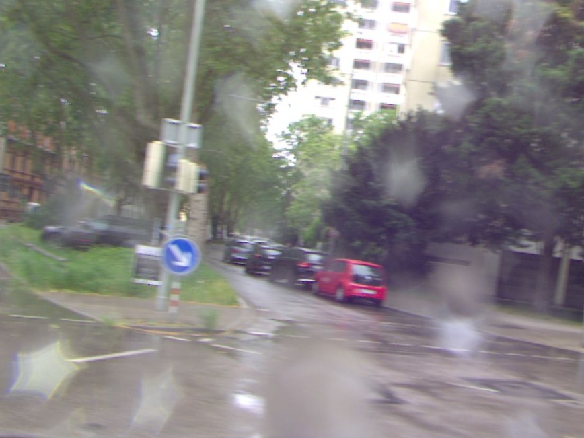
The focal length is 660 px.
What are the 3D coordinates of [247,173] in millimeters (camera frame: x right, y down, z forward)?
(-697, -723, 11720)

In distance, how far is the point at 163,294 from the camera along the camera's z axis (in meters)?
13.8

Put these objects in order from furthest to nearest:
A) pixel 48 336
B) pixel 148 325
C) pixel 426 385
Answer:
pixel 148 325 > pixel 48 336 > pixel 426 385

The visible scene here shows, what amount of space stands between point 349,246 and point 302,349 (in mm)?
24794

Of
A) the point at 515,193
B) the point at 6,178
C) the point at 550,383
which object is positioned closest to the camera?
the point at 550,383

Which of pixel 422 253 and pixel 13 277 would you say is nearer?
pixel 13 277

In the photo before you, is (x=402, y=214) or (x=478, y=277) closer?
(x=402, y=214)

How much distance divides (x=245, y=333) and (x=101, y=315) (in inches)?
91.4

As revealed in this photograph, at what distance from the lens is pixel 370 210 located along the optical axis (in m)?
29.7

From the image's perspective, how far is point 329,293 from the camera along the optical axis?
23.7m

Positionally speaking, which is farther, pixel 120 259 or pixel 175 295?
pixel 120 259

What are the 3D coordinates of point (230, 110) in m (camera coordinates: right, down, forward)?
(-3.28, -5.88, 39.66)

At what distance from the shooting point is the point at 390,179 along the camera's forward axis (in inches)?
1207

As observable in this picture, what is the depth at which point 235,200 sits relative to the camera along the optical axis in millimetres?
11790

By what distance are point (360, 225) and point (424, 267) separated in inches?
203

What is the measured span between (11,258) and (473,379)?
524 inches

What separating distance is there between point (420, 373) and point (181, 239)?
4652 mm

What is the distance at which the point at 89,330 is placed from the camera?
1117 centimetres

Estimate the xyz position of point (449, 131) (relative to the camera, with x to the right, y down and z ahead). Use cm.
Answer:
(705, -377, 2924)

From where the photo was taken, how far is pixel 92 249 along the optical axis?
2186 centimetres

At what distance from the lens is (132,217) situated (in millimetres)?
11569

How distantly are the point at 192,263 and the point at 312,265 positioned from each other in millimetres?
15295

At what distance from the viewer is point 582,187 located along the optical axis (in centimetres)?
2094
